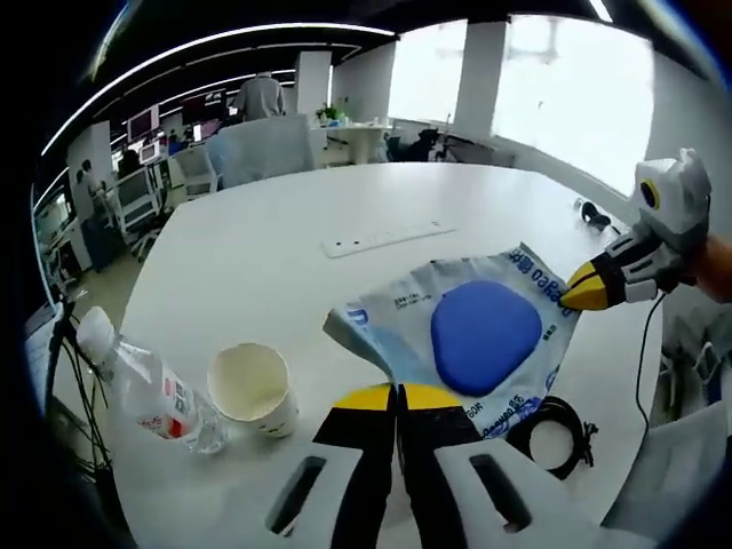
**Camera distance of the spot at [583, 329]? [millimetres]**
312 millimeters

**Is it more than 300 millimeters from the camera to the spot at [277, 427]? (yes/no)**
no

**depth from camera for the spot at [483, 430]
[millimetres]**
111 millimeters

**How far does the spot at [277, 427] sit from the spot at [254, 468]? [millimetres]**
66 millimeters

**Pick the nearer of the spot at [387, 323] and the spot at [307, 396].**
the spot at [387, 323]

